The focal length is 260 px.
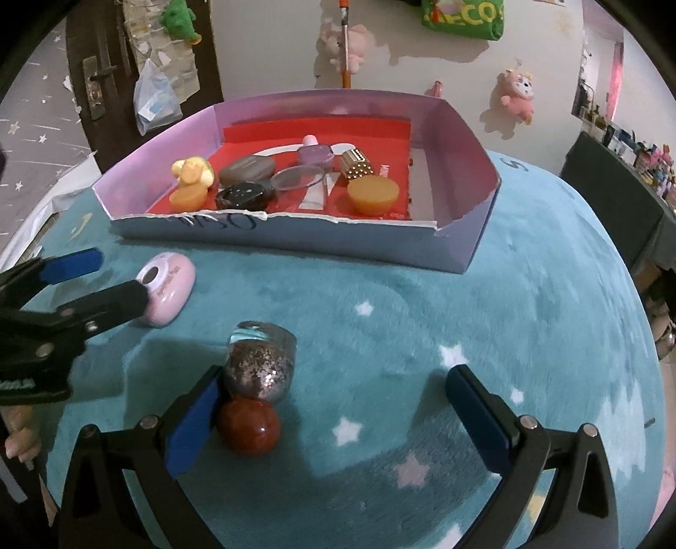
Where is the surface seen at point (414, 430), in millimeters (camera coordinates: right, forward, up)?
(33, 98, -60)

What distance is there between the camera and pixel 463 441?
92 mm

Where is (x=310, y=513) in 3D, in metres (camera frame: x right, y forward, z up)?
(-0.011, 0.078, -0.091)

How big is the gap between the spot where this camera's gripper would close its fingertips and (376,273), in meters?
0.06

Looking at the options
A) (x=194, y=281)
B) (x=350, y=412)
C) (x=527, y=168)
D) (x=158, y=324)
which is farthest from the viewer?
(x=527, y=168)

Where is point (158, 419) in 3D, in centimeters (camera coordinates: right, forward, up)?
(-6.0, 6.4, -4.2)

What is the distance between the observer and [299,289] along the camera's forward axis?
147 mm

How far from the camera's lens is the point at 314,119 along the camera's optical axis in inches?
10.43

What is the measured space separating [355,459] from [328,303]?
8.1 cm

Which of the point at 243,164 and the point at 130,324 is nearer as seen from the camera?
the point at 130,324

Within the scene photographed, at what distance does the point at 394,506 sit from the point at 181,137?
0.39 m

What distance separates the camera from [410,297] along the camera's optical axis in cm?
14.1

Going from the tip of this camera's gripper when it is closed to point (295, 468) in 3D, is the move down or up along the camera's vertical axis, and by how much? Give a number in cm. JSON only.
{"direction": "down", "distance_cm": 3.8}

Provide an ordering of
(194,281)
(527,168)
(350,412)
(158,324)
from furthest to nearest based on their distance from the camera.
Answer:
(527,168) → (194,281) → (158,324) → (350,412)

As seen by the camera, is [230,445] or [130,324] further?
[130,324]

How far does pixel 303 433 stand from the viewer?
0.10m

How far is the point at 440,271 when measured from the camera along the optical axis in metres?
0.15

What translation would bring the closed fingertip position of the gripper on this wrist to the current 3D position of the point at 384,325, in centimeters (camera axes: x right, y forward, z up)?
(2.2, 0.2, 2.0)

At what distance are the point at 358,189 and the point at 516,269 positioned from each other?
12.7 cm

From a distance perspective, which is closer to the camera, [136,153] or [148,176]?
[136,153]

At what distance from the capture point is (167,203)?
217mm

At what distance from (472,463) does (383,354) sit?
0.230 ft

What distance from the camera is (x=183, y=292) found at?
135 mm

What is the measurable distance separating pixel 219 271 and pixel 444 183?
20.4 centimetres

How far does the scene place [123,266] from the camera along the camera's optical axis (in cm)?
17.1

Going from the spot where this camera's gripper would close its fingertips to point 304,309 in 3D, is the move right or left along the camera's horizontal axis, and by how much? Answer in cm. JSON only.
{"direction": "left", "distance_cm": 1.9}
